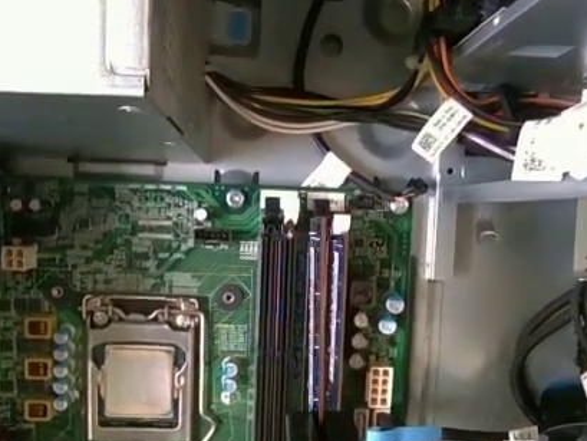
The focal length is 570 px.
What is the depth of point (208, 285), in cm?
25.2
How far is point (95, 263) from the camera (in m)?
0.249
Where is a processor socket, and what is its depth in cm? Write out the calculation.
Pixel: (145, 338)
Endpoints: (89, 370), (201, 370)
Apparent size = 201 − 89 = 112 px
True size ≈ 4.9 cm
Distance from the camera = focal length × true size ÷ apparent size = 570 × 4.9 ÷ 112 = 24.9 cm
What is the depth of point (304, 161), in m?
0.259
